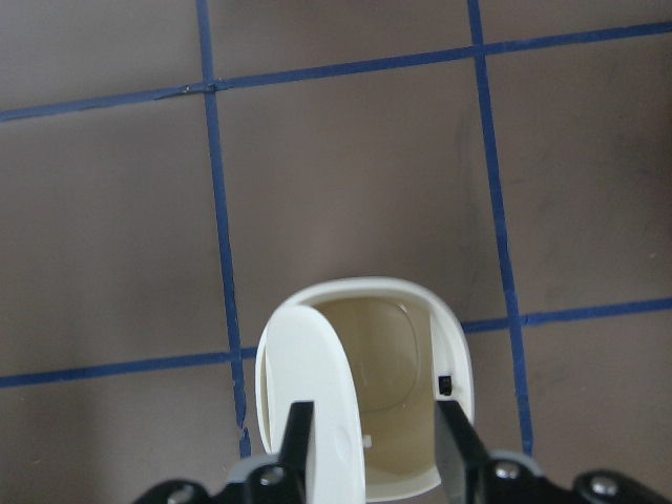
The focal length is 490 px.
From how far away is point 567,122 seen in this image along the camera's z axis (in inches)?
16.63

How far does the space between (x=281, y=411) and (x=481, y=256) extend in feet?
0.739

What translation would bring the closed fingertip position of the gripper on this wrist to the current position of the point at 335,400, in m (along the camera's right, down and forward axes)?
(-0.014, 0.013, 0.073)

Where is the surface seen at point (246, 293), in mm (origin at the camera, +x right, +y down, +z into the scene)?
(-84, 39, 426)

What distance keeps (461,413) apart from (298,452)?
51mm

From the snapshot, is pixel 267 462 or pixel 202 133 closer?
pixel 267 462

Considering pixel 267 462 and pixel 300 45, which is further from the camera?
pixel 300 45

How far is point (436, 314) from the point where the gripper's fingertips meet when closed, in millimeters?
140

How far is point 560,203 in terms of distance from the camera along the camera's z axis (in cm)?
42.0

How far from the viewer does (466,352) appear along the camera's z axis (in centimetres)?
29.0

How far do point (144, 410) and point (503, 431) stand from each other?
313 millimetres

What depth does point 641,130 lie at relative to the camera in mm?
420

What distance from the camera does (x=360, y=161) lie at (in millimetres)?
427

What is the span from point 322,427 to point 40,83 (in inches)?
16.15

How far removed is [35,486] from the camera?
43.0cm

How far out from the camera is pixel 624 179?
16.51 inches

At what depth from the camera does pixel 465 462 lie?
119 mm

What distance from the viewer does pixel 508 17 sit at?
42.7 cm

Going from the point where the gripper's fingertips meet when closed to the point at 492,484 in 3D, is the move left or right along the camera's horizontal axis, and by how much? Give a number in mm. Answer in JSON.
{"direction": "right", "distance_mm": 22}

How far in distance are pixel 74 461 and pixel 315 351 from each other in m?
0.316

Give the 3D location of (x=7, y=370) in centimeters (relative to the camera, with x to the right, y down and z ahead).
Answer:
(-29.9, 10.9, 43.1)

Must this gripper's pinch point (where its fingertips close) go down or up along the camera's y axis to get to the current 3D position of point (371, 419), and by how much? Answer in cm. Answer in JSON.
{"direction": "down", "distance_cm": 8.3}

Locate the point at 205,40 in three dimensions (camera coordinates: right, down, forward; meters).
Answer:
(-0.123, -0.187, 0.435)

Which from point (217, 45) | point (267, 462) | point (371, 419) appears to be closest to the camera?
point (267, 462)

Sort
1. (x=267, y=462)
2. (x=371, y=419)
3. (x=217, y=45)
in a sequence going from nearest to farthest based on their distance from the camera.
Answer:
(x=267, y=462) < (x=371, y=419) < (x=217, y=45)

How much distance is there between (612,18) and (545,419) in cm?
35.5

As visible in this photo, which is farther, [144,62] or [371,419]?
[144,62]
